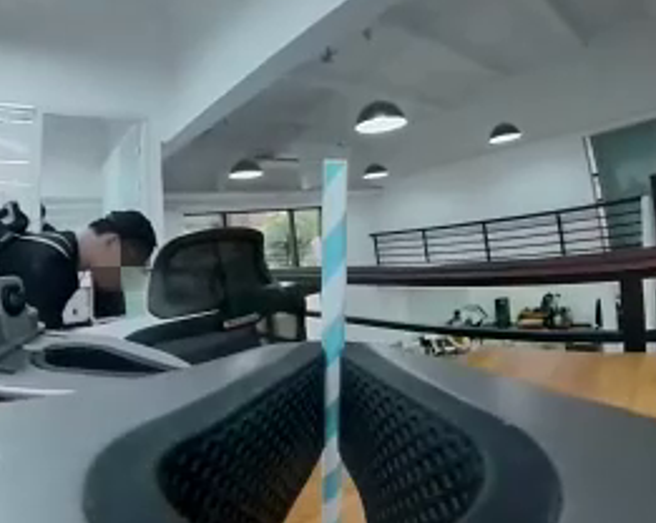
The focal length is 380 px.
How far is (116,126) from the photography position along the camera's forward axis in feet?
10.472

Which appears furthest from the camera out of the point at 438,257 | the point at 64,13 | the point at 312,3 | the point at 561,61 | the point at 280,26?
the point at 438,257

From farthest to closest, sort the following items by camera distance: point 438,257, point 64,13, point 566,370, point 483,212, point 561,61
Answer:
1. point 438,257
2. point 483,212
3. point 561,61
4. point 64,13
5. point 566,370

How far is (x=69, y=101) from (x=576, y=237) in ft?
25.160

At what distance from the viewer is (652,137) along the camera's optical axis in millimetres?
5052

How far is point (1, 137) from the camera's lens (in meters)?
2.461

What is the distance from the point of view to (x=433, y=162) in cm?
749.9

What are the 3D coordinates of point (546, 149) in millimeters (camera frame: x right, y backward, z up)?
(3947, -6001, 1864)

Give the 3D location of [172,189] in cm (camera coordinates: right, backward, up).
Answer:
(-273.7, -632.5, 117.1)

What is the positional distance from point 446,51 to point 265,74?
3.769 m

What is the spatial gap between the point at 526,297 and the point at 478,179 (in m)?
4.321

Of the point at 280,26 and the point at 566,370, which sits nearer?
the point at 566,370

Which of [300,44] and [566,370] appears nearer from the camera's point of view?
[566,370]

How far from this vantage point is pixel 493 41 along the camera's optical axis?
460.9cm

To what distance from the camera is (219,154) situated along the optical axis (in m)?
6.693

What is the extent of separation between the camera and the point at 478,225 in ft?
22.883

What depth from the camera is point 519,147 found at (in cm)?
631.3

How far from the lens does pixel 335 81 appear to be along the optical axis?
538.6cm

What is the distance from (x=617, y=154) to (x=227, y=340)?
291.39 inches

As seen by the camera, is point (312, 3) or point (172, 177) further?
point (172, 177)

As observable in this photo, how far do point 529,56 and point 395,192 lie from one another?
162.27 inches

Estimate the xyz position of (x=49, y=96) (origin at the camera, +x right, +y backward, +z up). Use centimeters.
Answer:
(-244.1, -265.5, 128.7)

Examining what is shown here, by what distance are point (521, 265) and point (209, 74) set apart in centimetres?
250.1
